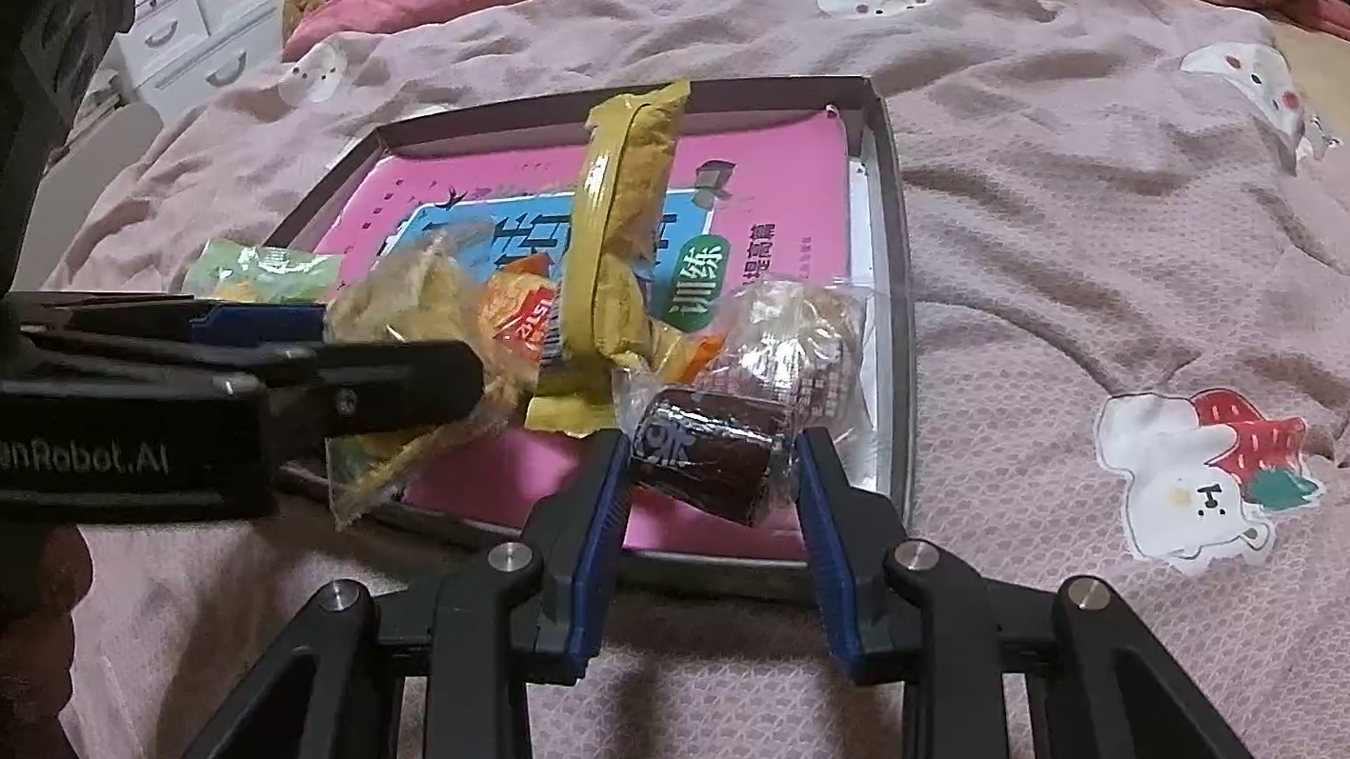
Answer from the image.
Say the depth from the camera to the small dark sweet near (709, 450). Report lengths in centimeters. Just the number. 10.8
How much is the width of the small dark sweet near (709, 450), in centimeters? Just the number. 2.8
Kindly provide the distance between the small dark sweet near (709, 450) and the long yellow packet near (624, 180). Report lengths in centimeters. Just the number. 8.0
